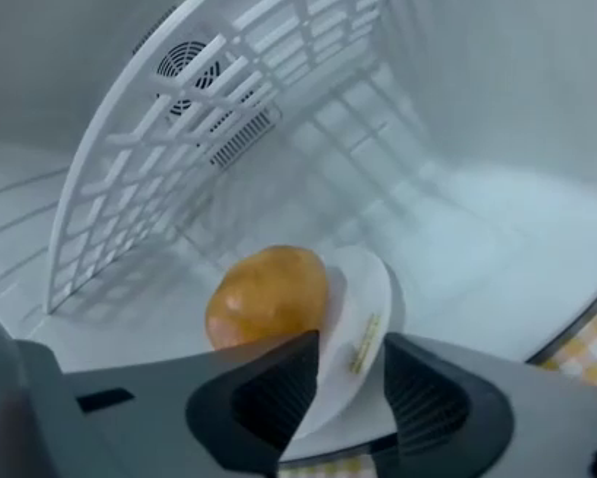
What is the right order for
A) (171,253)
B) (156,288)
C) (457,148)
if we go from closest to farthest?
(457,148) < (156,288) < (171,253)

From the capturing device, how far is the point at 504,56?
57mm

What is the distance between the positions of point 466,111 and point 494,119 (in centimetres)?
2.8

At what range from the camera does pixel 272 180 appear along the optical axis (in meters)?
0.24

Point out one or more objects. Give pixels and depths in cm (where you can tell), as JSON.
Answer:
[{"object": "fridge", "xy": [510, 228]}, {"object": "white plate", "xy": [364, 301]}, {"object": "orange fruit", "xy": [264, 294], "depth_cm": 13.0}]

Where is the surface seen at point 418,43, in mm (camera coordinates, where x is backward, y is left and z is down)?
(-110, -80, -145)

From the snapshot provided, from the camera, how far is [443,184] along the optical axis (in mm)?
179

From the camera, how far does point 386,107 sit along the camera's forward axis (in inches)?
7.64

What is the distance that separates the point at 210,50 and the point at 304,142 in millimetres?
156

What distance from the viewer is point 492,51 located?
6.1 cm

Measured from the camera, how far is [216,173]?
0.25 m

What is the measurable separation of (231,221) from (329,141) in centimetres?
14.8

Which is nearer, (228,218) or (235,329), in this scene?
(235,329)

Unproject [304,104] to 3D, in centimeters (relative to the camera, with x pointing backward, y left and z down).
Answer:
(-20.6, -0.1, -13.8)

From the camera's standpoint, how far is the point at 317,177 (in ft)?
0.78

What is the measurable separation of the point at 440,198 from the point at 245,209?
0.21 metres

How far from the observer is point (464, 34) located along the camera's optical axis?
0.07m

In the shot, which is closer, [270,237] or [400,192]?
[400,192]
